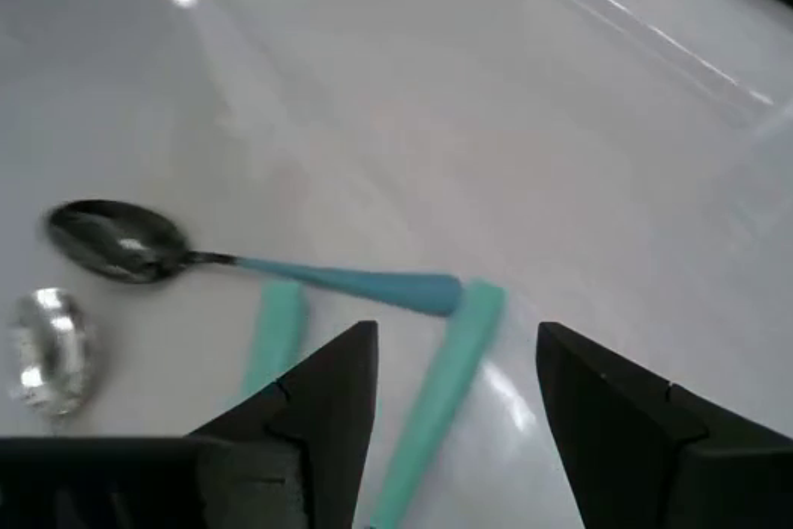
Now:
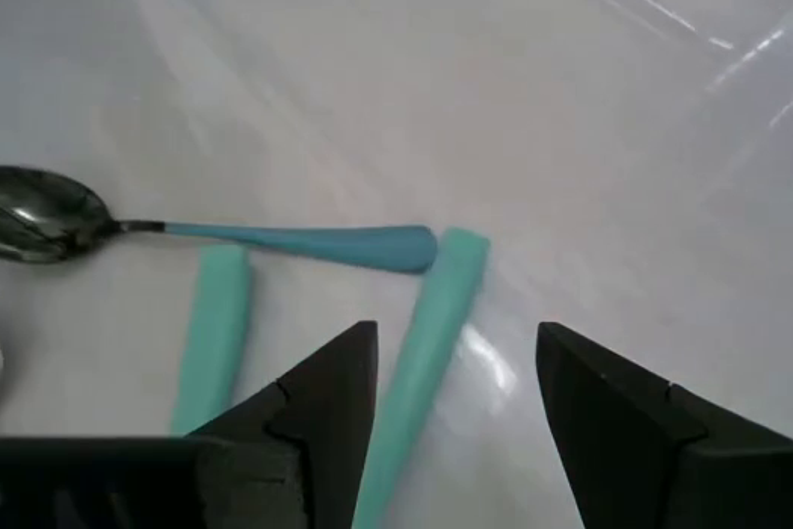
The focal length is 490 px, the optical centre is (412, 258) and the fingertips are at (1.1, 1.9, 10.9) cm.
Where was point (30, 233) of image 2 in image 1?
[134, 260]
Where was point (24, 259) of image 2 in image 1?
[129, 280]
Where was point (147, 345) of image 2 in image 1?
[215, 360]
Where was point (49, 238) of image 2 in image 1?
[145, 263]
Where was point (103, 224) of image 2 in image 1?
[184, 254]
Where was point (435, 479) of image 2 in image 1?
[449, 494]
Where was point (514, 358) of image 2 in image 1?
[527, 396]
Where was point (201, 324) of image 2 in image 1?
[260, 346]
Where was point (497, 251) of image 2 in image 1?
[514, 300]
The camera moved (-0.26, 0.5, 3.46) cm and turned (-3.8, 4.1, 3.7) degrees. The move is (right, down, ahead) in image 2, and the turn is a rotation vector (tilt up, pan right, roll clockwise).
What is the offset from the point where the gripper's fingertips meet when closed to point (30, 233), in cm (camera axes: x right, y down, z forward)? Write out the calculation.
In image 1: (134, 260)
Lens distortion: small
Corrected for the turn = (134, 260) rotated by (3.8, -4.1, -3.7) degrees = (85, 247)
Parallax in x = 85 - 30 = 55 px
Pixels from centre = 85 - 412 = -327 px
Depth = (focal length * move right - pixels from centre * move ahead) / parallax = (490 * (-0.26) - (-327) * 3.46) / 55 = (-127.4 - (-1131.42)) / 55 = 1004.02 / 55 = 18.3 cm
Right of the camera ≈ -14.5 cm
Down from the camera ≈ -1.0 cm
From the fingertips = (right, down, depth) - fingertips = (-14.5, -1.0, 18.3) - (1.1, 1.9, 10.9) = (-15.6, -2.9, 7.4) cm
Between the fingers? no
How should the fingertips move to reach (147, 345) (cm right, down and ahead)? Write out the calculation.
In image 1: (215, 360)
Lens distortion: small
Corrected for the turn = (215, 360) rotated by (3.8, -4.1, -3.7) degrees = (182, 343)
Parallax in x = 182 - 147 = 35 px
Pixels from centre = 182 - 412 = -230 px
Depth = (focal length * move right - pixels from centre * move ahead) / parallax = (490 * (-0.26) - (-230) * 3.46) / 35 = (-127.4 - (-795.8)) / 35 = 668.4 / 35 = 19.1 cm
Right of the camera = (x - centre x) * depth / focal length = (147 - 412) * 19.1 / 490 = -10.3 cm
Down from the camera = (y - centre y) * depth / focal length = (345 - 258) * 19.1 / 490 = 3.4 cm
From the fingertips = (right, down, depth) - fingertips = (-10.3, 3.4, 19.1) - (1.1, 1.9, 10.9) = (-11.4, 1.5, 8.2) cm
Between the fingers? no
